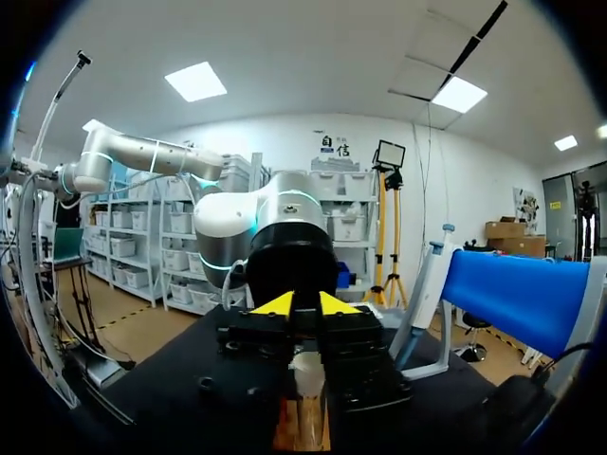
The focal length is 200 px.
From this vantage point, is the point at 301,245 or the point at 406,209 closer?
the point at 301,245

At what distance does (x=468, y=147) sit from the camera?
7.671 ft

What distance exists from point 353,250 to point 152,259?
2776 mm

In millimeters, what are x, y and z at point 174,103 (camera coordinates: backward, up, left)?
(-1876, 1562, 1775)

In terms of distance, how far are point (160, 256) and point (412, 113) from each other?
3.657 meters

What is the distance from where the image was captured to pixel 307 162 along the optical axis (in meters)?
2.385

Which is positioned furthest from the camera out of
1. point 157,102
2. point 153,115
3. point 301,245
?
point 153,115

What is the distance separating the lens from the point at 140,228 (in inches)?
73.45

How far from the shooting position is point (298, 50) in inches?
52.09

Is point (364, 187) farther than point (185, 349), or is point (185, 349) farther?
point (364, 187)

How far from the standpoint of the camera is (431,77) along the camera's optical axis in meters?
1.383

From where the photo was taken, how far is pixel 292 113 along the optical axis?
244.4 cm

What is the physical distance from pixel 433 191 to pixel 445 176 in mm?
349

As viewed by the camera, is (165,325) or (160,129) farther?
(160,129)

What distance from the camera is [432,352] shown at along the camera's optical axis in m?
0.332

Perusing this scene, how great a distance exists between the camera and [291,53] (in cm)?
136.3

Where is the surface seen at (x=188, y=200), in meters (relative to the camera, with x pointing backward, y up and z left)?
(-1.987, 0.236, 1.359)

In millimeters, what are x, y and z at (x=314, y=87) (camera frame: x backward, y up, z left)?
(-1900, 1508, -79)

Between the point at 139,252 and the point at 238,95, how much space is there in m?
2.800

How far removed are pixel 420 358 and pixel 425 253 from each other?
7.542ft

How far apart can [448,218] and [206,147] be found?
355.0 centimetres

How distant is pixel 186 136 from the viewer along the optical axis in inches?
98.01

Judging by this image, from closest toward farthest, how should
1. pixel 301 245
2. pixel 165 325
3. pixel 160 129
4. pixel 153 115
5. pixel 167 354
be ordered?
pixel 301 245, pixel 167 354, pixel 165 325, pixel 153 115, pixel 160 129
